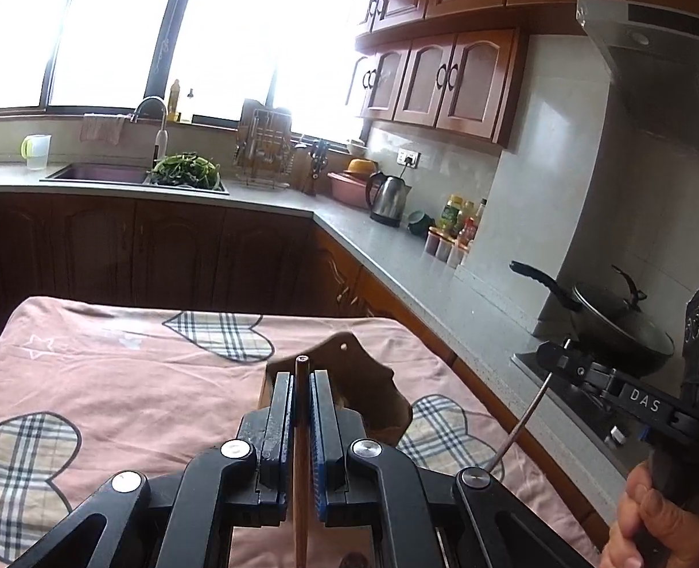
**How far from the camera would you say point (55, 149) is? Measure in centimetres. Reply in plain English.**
From the viewpoint of this photo, point (55, 149) is 123.9 cm away.

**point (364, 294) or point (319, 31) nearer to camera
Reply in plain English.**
Out of point (364, 294) and point (319, 31), closest to the camera is point (364, 294).

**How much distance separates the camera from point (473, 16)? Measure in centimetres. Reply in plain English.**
In this image, the depth of point (473, 16) is roughly 88.1 cm.

